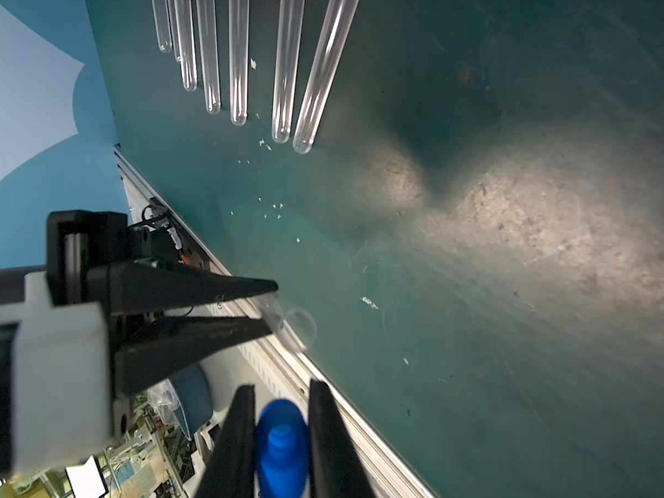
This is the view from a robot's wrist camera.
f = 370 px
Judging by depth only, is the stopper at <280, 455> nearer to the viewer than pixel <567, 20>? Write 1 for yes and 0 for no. 1
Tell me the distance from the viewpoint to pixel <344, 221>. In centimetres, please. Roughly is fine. 26 centimetres
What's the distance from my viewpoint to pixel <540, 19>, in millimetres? 141 millimetres
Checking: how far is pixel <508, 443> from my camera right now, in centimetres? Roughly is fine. 24 centimetres
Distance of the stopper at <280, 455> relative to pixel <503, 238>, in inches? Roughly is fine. 6 inches
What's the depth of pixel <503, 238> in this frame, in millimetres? 189 millimetres
